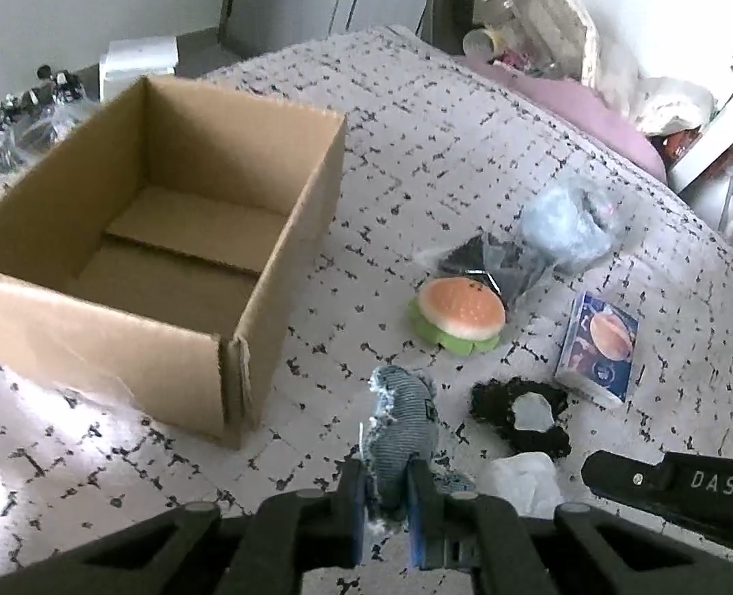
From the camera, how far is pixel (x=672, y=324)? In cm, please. approx. 38.5 centimeters
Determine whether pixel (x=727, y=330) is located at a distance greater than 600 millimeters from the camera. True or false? false
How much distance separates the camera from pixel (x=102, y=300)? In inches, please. approx. 11.3 inches
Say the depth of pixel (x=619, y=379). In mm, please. approx. 304 millimeters
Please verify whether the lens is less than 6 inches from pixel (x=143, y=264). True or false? false
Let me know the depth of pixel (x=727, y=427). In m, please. approx. 0.326 meters
